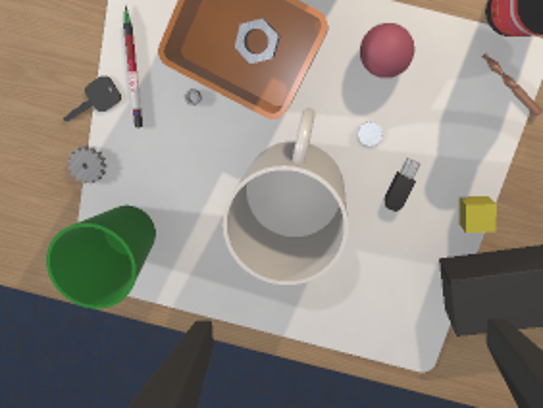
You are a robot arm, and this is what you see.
Query: How far back from the lens is the bin at pixel (216,33)?
Result: 45.1 cm.
Query: What's the depth to the plug at pixel (401,185)?
Result: 46.0 cm.
Query: What's the z-distance of the coin at pixel (370,133) from the camera?
Result: 46.2 cm.
Query: I need to know: is the nut at pixel (247,31) nearer the camera than the spot at pixel (228,333) is?
Result: Yep.
Query: The cube at pixel (478,214) is how far from the camera?
Result: 44.9 cm.
